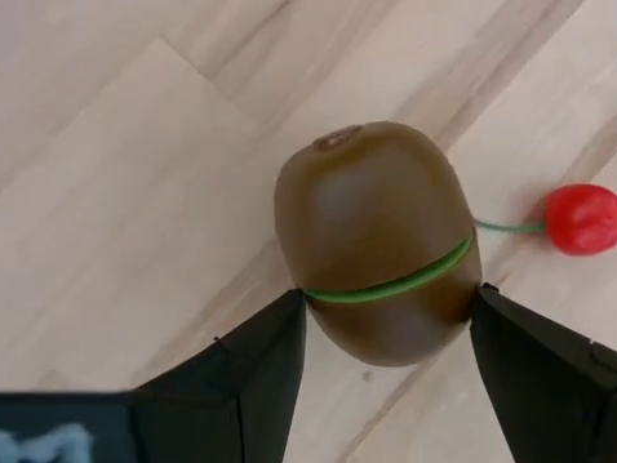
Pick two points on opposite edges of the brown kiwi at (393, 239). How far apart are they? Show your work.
True span ≈ 4.7 cm
Edge pixels: (293, 278), (469, 210)
Apparent span = √((469 - 293)² + (278 - 210)²) = 189 px
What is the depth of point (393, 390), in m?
0.147
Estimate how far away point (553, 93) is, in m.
0.151
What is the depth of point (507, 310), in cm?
8.9
